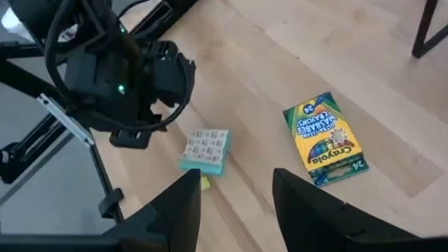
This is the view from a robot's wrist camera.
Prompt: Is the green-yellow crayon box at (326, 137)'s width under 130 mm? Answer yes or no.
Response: yes

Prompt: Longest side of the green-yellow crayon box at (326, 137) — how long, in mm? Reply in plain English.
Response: Measured along its longest side, the green-yellow crayon box at (326, 137) is about 116 mm.

